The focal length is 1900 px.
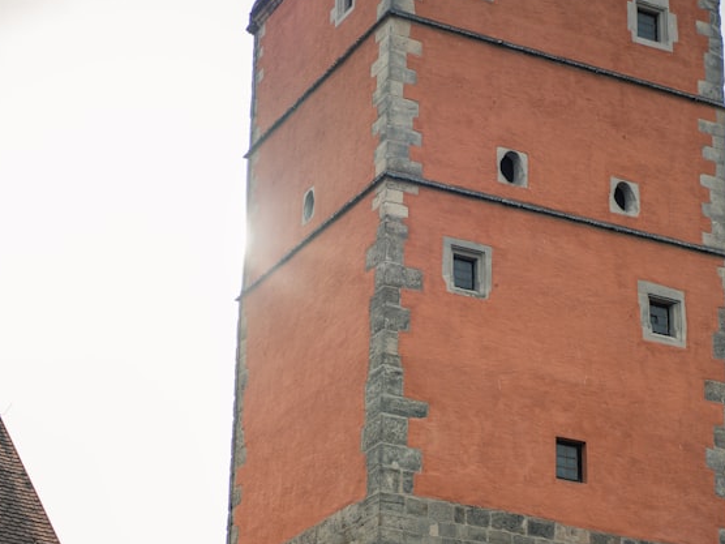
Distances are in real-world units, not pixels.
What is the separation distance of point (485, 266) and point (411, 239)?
85cm

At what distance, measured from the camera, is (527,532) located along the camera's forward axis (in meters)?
18.0

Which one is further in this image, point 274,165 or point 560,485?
point 274,165

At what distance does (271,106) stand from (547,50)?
12.2 feet

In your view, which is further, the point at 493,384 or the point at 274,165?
the point at 274,165

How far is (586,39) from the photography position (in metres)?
20.6

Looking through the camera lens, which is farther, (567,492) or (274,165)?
(274,165)

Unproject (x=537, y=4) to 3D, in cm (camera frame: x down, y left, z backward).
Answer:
(-285, -187, -2044)

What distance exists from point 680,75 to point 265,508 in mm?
6594

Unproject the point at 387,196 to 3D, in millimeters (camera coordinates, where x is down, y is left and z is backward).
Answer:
(-740, -249, -18695)

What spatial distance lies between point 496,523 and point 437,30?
5200 millimetres

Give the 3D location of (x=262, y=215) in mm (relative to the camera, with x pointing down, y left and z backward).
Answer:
(-641, 1141, -21802)

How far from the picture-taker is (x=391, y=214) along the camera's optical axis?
18627 millimetres

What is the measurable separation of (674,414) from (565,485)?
1.66 metres

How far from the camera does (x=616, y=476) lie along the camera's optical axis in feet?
61.4

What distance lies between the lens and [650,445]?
1905 centimetres

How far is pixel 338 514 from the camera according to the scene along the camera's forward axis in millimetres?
18151

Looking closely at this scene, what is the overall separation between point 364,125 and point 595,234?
2.64m

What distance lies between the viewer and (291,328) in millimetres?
20203

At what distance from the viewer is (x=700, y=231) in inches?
804

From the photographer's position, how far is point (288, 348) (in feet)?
66.2
